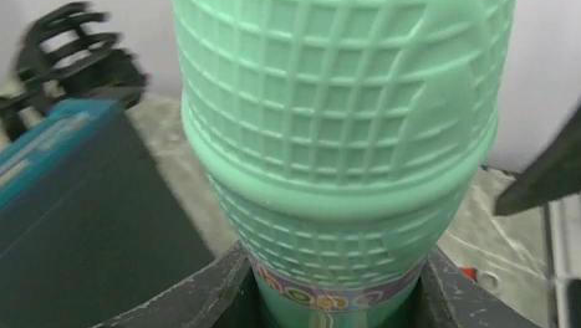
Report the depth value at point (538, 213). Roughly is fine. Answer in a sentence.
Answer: Point (538, 213) sits about 0.63 metres away.
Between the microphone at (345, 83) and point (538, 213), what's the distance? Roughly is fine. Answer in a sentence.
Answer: That's roughly 0.65 metres.
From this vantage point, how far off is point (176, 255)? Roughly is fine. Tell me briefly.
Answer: Estimated at 0.34 metres.
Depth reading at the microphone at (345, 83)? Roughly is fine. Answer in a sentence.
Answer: The microphone at (345, 83) sits about 0.06 metres away.
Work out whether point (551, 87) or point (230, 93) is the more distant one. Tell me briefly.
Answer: Point (551, 87), I'd say.
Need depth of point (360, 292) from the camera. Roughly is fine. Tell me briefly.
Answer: Roughly 0.09 metres.
